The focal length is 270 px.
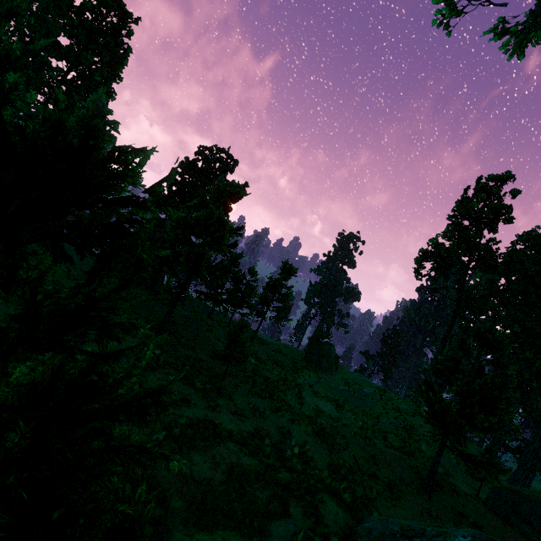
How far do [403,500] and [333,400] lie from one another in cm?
1858

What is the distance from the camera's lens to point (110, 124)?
1398 mm

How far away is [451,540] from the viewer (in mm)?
5391

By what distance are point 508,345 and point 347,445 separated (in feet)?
30.6

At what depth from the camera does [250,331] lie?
37.6 metres

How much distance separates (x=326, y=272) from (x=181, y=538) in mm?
75020

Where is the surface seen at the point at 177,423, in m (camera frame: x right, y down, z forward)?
(-2.86, 4.71, 8.35)

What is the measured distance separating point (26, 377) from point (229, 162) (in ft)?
140

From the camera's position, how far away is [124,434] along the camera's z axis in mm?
6582

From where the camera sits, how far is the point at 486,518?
12219 mm

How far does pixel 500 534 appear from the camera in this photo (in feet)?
37.2

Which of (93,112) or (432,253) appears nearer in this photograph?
(93,112)

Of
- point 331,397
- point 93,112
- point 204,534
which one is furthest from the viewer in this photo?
point 331,397

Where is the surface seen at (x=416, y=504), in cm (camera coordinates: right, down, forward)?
(651, 1044, 1208)

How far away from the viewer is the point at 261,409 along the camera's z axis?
13.0 meters

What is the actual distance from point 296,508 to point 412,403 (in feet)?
100.0

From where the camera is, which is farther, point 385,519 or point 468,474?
point 468,474

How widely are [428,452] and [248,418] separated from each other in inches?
742

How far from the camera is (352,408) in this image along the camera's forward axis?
29.6 m

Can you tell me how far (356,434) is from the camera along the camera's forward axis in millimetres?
15289

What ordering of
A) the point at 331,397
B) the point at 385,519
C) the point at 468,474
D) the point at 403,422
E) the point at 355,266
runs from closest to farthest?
the point at 385,519
the point at 468,474
the point at 403,422
the point at 331,397
the point at 355,266

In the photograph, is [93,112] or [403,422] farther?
[403,422]

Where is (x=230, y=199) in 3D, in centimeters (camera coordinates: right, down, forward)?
(-253, -449, 1702)
